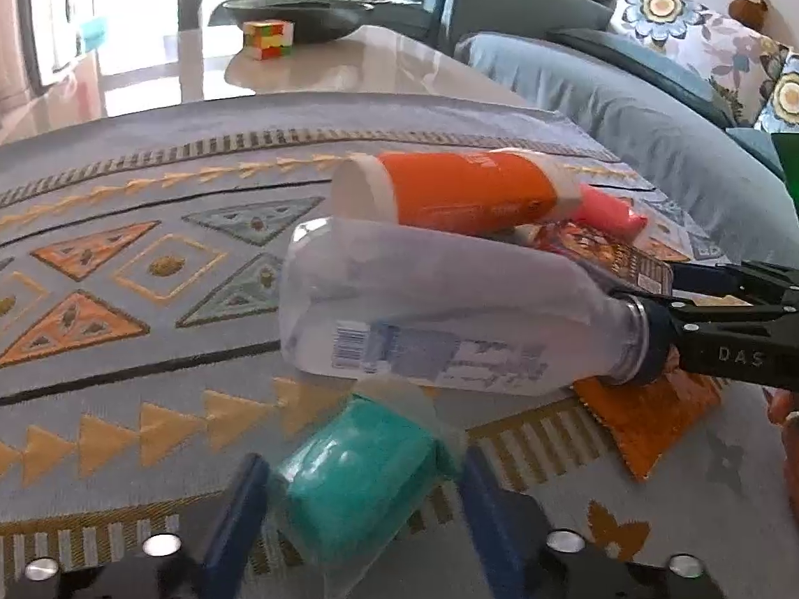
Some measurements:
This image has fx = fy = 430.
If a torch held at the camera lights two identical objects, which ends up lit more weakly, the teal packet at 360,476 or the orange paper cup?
The orange paper cup
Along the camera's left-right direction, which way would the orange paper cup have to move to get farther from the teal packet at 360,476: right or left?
Right
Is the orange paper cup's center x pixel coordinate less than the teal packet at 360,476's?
No
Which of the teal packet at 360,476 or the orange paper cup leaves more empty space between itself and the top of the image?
The teal packet
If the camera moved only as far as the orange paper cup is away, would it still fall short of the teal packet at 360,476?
No
